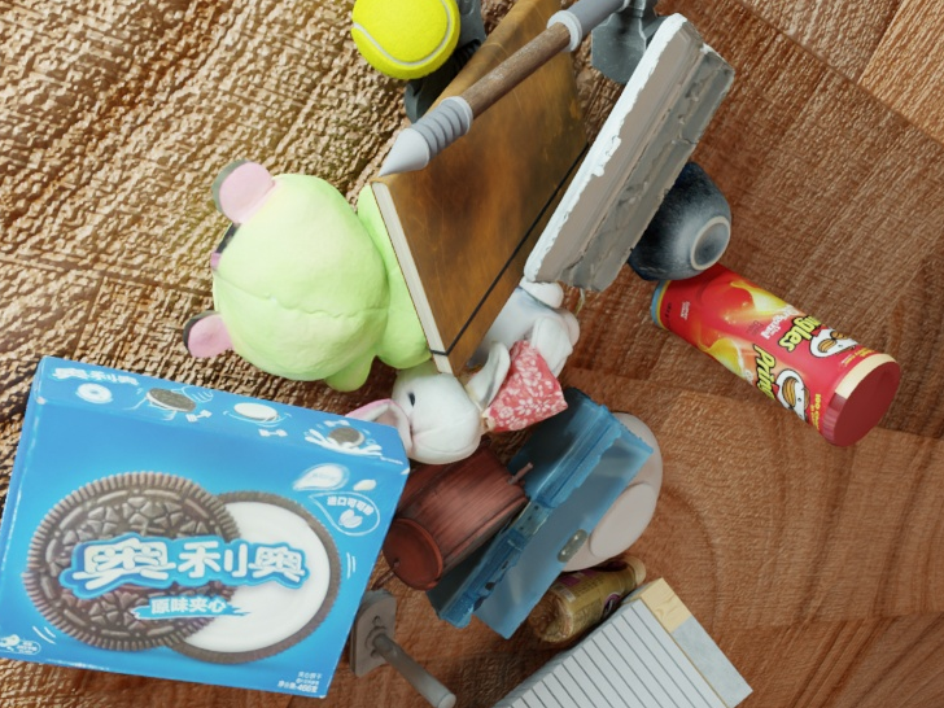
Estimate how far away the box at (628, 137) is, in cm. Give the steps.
Edges: (690, 23), (544, 282)
True size ≈ 21.9 cm
Size in pixels = √((690 − 544)² + (282 − 23)²) = 297 px
Focal length ≈ 1190 px
Distance from the camera = focal length × true size / size in pixels = 1190 × 21.9 / 297 = 87.7 cm
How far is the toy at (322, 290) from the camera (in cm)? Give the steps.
Edges: (205, 311), (428, 361)
True size ≈ 15.0 cm
Size in pixels = √((428 − 205)² + (361 − 311)²) = 229 px
Distance from the camera = focal length × true size / size in pixels = 1190 × 15.0 / 229 = 77.9 cm
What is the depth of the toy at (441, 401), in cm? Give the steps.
Edges: (349, 418), (547, 359)
True size ≈ 15.3 cm
Size in pixels = √((547 − 349)² + (418 − 359)²) = 207 px
Distance from the camera = focal length × true size / size in pixels = 1190 × 15.3 / 207 = 88.0 cm
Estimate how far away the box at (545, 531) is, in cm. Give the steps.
Edges: (608, 411), (452, 626)
True size ≈ 23.8 cm
Size in pixels = √((608 − 452)² + (626 − 411)²) = 266 px
Distance from the camera = focal length × true size / size in pixels = 1190 × 23.8 / 266 = 106.5 cm
